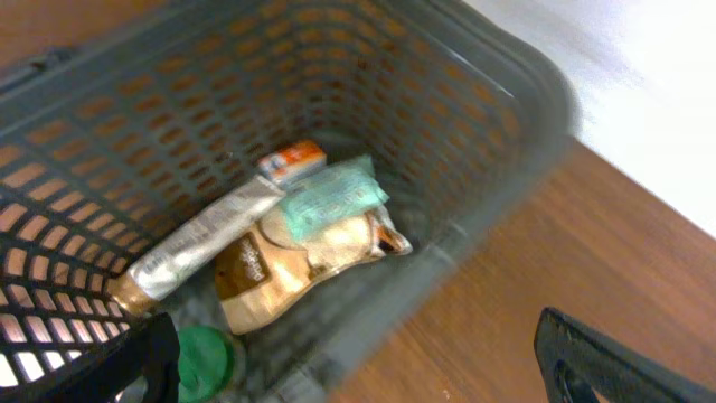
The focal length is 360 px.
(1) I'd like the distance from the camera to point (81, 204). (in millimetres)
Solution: 340 millimetres
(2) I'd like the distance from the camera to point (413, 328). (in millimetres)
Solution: 455 millimetres
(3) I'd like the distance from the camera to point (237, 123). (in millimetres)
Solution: 409 millimetres
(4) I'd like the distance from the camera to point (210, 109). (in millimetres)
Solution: 369 millimetres
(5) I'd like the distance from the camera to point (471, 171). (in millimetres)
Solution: 357 millimetres
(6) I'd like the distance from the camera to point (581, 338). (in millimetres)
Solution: 79 millimetres
